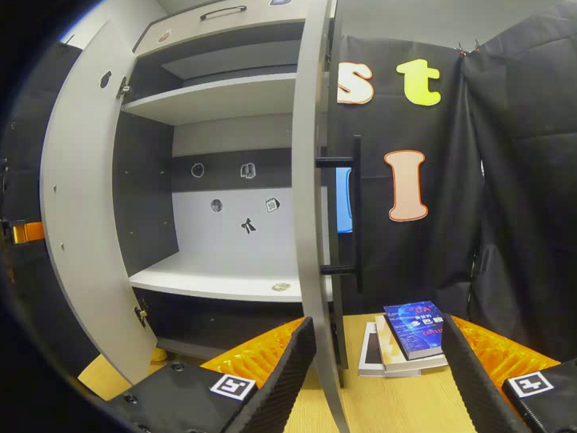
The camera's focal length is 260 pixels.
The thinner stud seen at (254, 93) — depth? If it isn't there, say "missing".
missing
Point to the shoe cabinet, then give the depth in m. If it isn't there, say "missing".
(224, 119), 0.663 metres
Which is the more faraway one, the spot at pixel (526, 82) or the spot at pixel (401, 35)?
the spot at pixel (401, 35)
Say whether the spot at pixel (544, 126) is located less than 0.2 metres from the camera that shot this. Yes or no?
no
